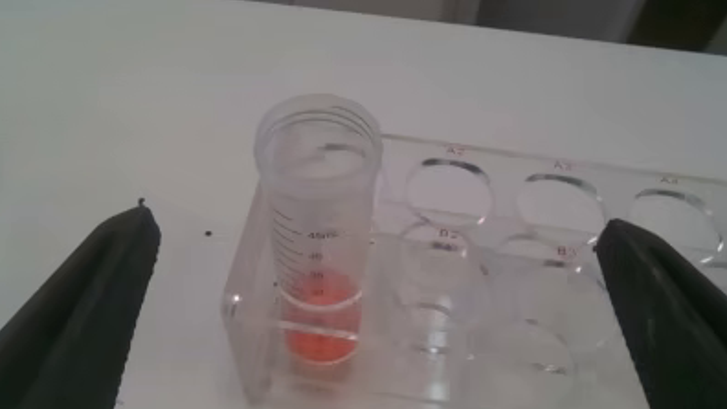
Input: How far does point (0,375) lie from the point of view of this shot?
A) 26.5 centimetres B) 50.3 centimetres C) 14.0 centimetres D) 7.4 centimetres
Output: D
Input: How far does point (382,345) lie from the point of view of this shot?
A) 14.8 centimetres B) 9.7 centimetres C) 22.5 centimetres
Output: C
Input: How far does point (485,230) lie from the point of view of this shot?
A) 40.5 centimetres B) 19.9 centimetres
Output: B
